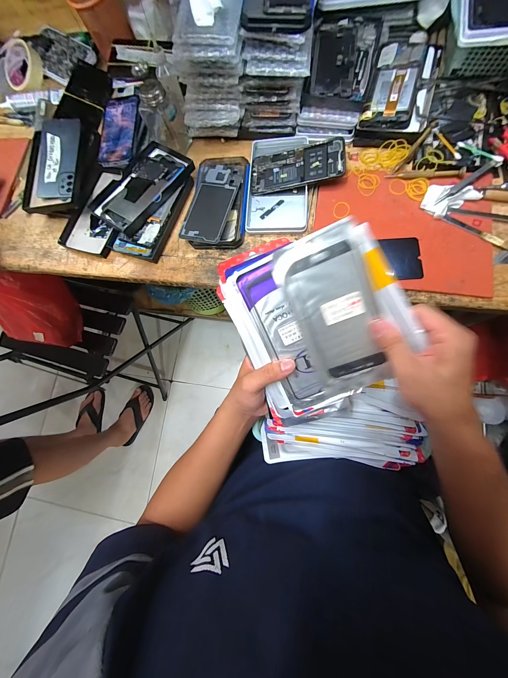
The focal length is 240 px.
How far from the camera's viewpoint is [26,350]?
0.718m

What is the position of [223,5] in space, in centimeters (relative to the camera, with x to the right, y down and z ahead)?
(-3.9, -42.2, 31.0)

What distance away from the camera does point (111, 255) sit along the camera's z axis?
17.17 inches

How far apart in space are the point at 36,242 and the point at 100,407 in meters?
0.829

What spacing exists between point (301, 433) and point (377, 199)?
38.4 cm

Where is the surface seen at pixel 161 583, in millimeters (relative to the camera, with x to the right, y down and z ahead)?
(-78, 207, 207)

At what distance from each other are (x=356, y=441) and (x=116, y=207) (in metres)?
0.541

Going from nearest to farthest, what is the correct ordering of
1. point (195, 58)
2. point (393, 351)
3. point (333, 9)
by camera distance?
1. point (393, 351)
2. point (195, 58)
3. point (333, 9)

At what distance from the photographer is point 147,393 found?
3.488 feet

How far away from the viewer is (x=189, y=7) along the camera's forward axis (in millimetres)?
312

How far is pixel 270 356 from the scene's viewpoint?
1.002ft

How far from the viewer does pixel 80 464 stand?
2.600 feet

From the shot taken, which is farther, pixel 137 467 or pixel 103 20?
pixel 137 467

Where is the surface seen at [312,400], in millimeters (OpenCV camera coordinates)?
(75, 79, 313)

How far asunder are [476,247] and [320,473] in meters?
0.387

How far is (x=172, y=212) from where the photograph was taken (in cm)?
42.0

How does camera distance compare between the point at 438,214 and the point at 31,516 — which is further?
the point at 31,516

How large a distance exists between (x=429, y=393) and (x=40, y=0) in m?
0.976

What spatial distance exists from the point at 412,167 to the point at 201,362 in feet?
3.190

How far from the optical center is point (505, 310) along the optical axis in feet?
1.097

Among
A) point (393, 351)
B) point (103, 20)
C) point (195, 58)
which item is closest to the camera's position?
point (393, 351)

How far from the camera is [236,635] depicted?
0.551 ft
